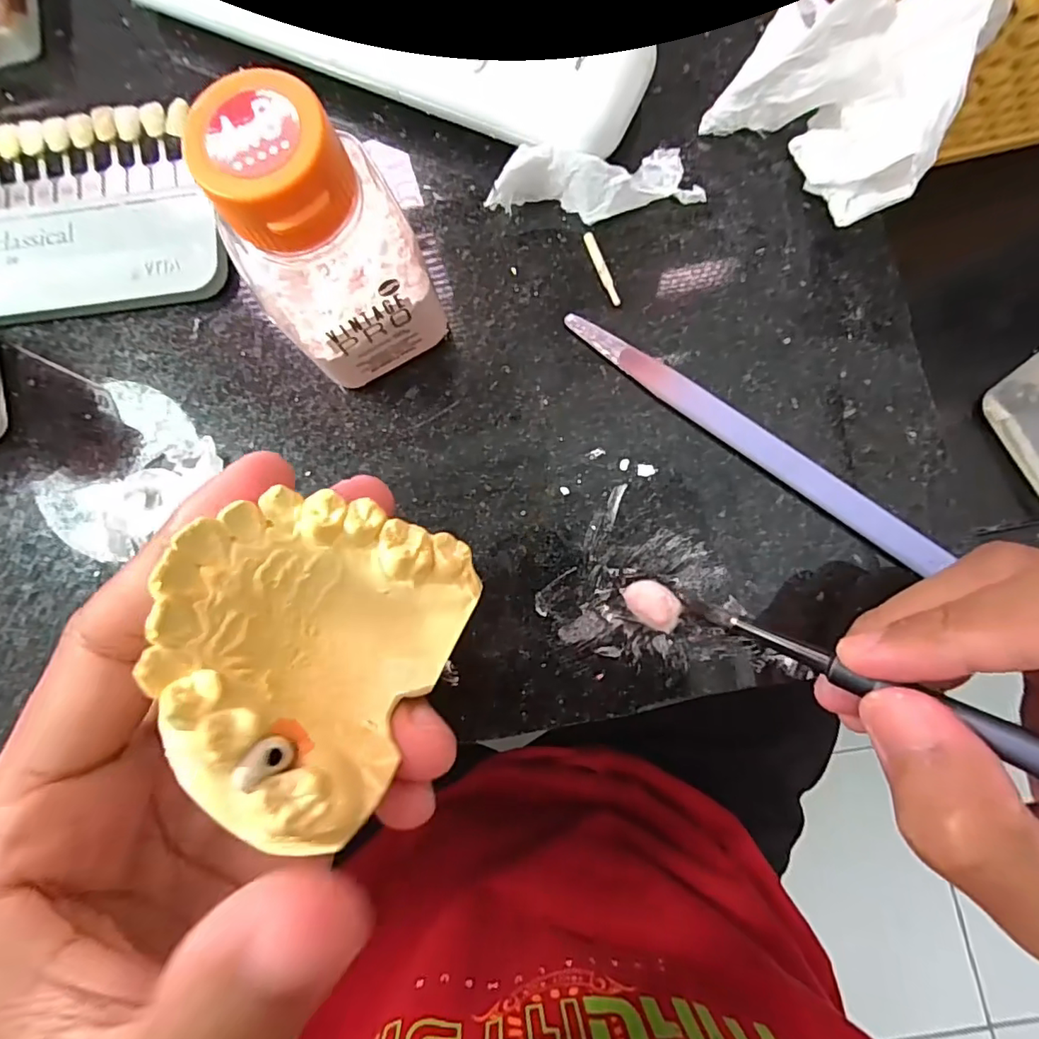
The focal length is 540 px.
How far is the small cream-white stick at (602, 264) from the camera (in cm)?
17.1
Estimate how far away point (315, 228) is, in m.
0.12
